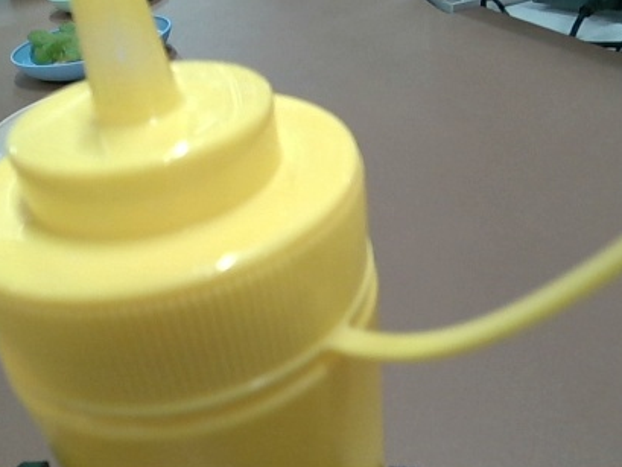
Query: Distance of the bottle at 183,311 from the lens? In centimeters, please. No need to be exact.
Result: 6cm
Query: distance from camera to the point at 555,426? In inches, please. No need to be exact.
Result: 9in
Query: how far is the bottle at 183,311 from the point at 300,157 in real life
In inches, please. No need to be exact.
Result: 1in
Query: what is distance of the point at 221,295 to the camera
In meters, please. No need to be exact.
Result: 0.07m
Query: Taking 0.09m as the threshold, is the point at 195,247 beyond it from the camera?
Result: no
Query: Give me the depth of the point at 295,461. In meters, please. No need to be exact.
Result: 0.09m
